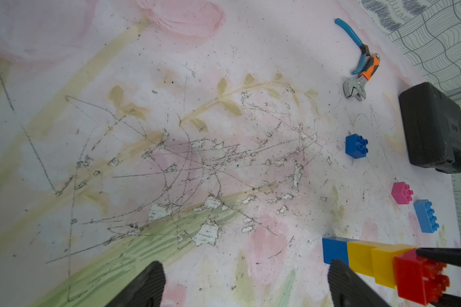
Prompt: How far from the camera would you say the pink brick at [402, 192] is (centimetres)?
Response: 38.5 cm

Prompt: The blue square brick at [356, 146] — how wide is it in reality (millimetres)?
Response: 37 mm

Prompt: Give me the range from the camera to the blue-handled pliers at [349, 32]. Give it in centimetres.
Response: 42.3 cm

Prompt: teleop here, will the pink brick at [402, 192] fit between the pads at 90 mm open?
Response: yes

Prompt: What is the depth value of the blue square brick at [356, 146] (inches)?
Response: 13.0 in

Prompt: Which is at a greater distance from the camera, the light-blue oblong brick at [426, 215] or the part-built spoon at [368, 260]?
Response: the light-blue oblong brick

